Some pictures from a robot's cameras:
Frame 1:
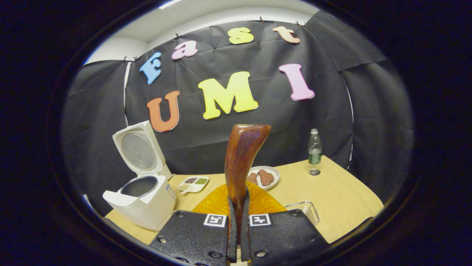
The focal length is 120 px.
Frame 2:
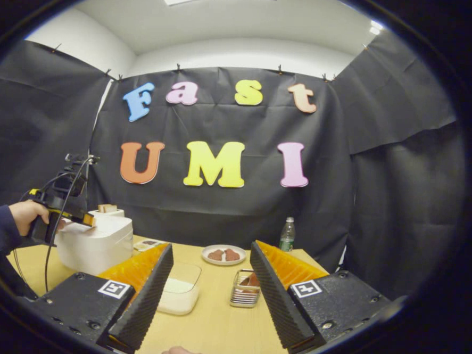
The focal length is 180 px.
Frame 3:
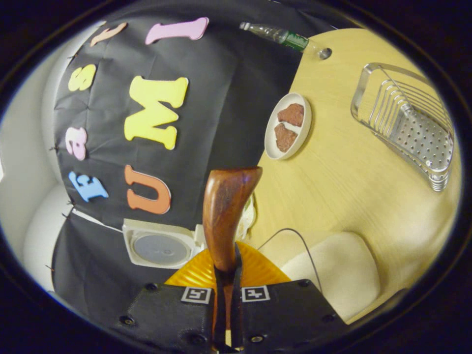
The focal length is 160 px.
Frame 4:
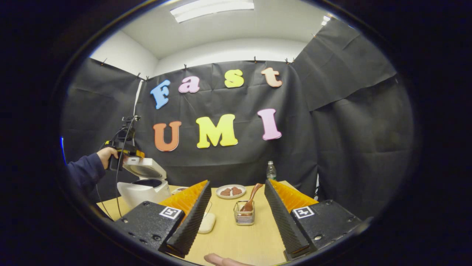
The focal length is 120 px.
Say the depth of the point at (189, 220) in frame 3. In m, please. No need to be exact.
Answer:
0.82 m.
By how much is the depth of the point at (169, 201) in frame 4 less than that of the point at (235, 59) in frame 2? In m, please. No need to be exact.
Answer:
1.04 m.
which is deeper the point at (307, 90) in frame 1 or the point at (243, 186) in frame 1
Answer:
The point at (307, 90) in frame 1.
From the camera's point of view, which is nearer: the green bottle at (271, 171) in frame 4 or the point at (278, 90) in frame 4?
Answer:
The green bottle at (271, 171) in frame 4.
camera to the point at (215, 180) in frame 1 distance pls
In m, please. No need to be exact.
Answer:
0.59 m.
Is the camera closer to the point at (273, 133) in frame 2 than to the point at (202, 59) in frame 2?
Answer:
Yep.
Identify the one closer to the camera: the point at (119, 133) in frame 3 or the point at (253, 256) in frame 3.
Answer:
The point at (253, 256) in frame 3.
